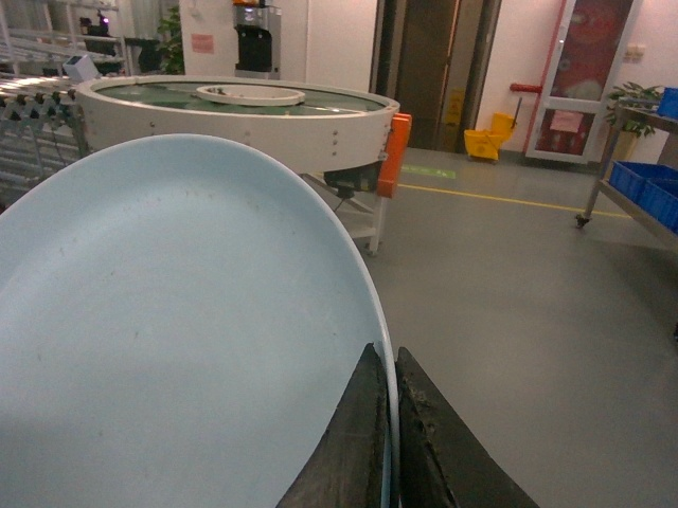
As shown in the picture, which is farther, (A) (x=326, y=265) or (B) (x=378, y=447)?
(A) (x=326, y=265)

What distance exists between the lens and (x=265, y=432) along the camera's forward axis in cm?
11.4

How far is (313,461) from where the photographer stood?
65mm

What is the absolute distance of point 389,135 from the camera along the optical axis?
1.991 metres

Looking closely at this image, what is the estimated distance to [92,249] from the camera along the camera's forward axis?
0.153 meters

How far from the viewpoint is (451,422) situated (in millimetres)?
74

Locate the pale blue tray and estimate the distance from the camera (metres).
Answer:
[180,349], 0.131 metres

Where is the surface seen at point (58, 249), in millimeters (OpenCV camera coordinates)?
(-104, -5, 154)

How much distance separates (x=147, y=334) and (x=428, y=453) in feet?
0.338

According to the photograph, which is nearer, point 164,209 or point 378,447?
point 378,447

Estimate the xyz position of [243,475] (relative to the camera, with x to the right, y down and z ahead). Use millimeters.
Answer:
(-27, 56, 112)

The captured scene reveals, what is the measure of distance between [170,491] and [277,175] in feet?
0.302

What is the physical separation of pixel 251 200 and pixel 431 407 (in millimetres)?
85

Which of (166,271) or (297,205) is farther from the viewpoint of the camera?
(166,271)

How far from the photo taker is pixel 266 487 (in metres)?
0.100

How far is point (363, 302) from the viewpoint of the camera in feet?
0.321

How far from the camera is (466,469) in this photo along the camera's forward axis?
0.065 m

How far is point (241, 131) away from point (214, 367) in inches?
60.68
